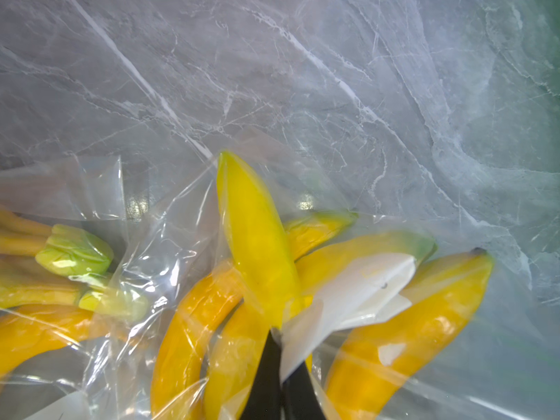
Checking: how far is the spot at pixel (525, 289) from my camera right now, in m?
Approx. 0.233m
What depth would a depth sensor at the camera report for the spot at pixel (52, 303), in m?
Approx. 0.154m
Tell me: the spot at pixel (351, 52) or the spot at pixel (33, 181), which is nearer the camera?
The spot at pixel (33, 181)
What's the length of the vector from the spot at pixel (33, 181) to the spot at pixel (351, 52), in m?
Approx. 0.271m
I want to know how far the spot at pixel (78, 346) is from the camera. (in m)
Approx. 0.162m
Which is at less depth: the spot at pixel (252, 134) or the spot at pixel (509, 355)?
The spot at pixel (252, 134)
